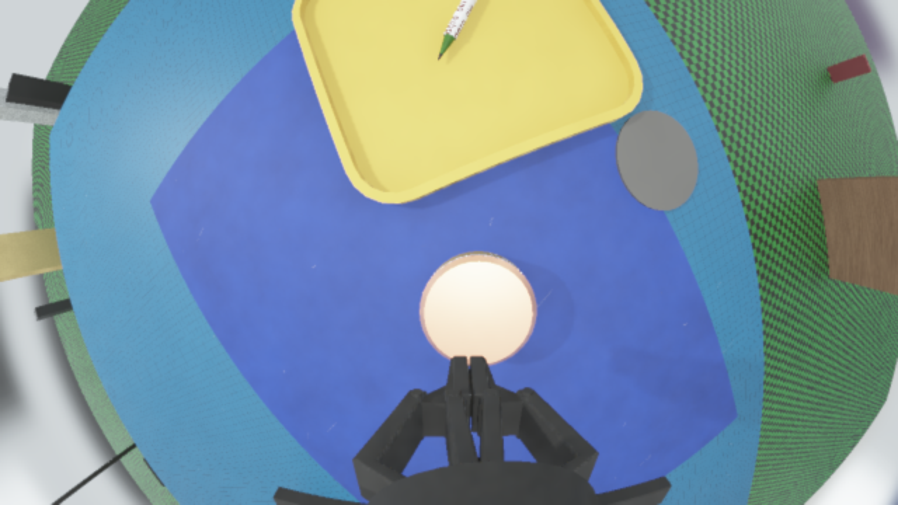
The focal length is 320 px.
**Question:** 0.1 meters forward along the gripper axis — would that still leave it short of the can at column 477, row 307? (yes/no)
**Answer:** No

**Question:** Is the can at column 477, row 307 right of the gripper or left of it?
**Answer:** Right

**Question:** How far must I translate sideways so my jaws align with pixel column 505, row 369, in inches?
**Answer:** Right by 1.5 inches

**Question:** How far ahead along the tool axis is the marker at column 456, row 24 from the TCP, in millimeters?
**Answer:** 106 millimeters

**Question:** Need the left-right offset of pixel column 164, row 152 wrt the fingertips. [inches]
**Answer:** Left by 13.8 inches

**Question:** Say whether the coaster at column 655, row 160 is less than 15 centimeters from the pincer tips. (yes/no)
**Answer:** No

